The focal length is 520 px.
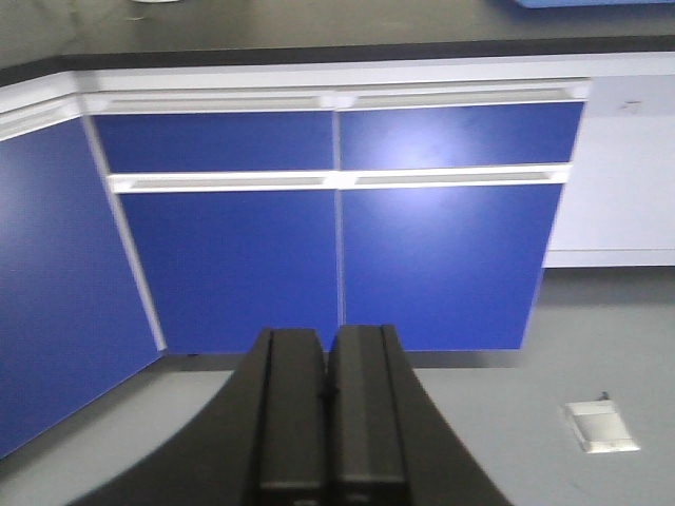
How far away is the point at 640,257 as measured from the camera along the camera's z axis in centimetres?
139.7

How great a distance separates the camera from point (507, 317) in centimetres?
106.4

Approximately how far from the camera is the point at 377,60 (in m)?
0.729

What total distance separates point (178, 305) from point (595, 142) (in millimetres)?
987

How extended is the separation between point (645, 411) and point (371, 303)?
61.9 centimetres

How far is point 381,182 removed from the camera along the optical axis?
0.875 meters

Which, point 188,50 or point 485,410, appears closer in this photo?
point 188,50

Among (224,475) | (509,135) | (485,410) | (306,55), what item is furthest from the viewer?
(485,410)

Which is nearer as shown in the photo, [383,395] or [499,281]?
[383,395]

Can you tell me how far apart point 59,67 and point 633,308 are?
1357 mm

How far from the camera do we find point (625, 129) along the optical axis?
46.38 inches

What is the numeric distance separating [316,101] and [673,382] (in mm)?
999

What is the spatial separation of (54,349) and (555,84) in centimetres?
93.6

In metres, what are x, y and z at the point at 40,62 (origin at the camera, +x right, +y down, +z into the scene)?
(-0.392, -0.230, 0.719)

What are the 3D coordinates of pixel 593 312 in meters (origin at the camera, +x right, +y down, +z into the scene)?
(0.670, 0.208, 1.314)

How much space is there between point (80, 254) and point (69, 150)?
18.6cm

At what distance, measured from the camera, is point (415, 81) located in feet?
2.522

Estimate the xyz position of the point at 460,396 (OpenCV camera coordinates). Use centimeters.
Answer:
(29.0, 36.2, 113.0)

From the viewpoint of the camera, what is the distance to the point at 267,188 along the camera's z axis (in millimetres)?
882

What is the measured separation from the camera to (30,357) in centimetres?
89.3

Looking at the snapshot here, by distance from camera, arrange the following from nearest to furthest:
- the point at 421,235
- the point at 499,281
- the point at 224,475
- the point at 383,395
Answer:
1. the point at 224,475
2. the point at 383,395
3. the point at 421,235
4. the point at 499,281

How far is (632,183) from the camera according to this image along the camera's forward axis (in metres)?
1.264

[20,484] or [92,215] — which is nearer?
[92,215]
